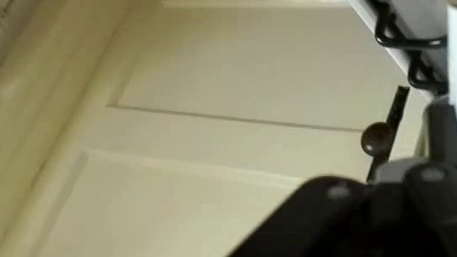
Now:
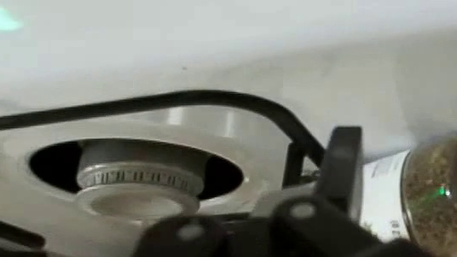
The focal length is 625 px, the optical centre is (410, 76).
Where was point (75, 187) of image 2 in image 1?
out of view
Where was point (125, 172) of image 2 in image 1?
out of view
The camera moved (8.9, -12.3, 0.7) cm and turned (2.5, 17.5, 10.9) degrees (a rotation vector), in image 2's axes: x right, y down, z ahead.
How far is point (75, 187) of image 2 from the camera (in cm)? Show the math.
Same point in image 1: out of view, so can't triangulate
Depth by eye ~ 33.4 cm
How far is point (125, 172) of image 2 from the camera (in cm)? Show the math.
Same point in image 1: out of view, so can't triangulate
Depth by eye ~ 30.0 cm
